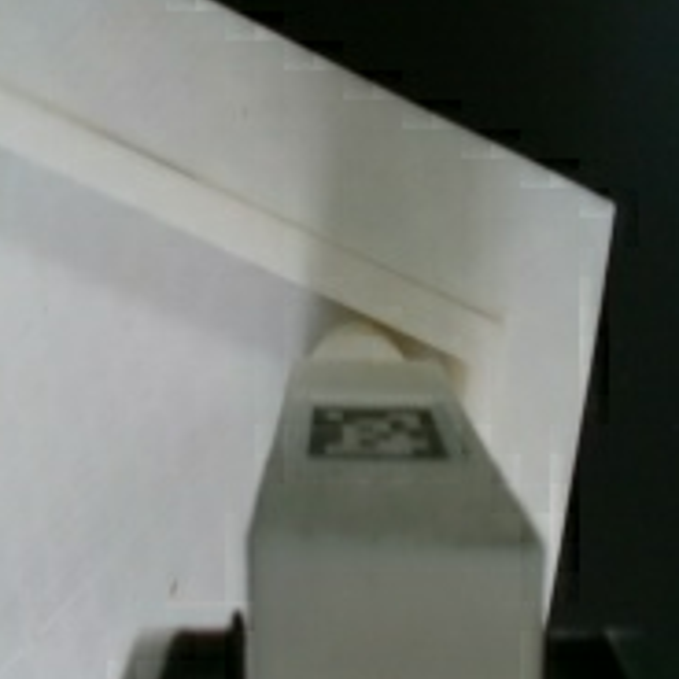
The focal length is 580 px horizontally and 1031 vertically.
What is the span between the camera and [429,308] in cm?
12.7

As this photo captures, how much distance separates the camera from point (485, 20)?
0.492 ft

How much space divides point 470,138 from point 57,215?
101 mm

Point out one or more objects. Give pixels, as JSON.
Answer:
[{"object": "leg", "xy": [393, 544]}]

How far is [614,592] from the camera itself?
16.1 cm

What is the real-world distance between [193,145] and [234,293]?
0.03 m

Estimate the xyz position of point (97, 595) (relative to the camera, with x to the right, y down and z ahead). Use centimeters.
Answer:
(-6.4, 3.8, 15.4)

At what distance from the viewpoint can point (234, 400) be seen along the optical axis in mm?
153

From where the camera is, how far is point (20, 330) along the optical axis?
0.487 feet

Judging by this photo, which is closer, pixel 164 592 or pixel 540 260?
pixel 540 260

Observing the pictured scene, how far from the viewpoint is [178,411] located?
15.2 cm

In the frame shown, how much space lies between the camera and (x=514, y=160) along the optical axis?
0.415ft

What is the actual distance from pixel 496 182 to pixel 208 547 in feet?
0.29

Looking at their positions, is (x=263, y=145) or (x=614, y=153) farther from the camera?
(x=614, y=153)

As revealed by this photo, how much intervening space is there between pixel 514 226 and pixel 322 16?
57mm

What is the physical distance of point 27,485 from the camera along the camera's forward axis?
0.15 metres

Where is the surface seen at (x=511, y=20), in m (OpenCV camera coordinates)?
(0.044, -0.046, 0.150)

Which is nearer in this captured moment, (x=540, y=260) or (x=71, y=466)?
(x=540, y=260)
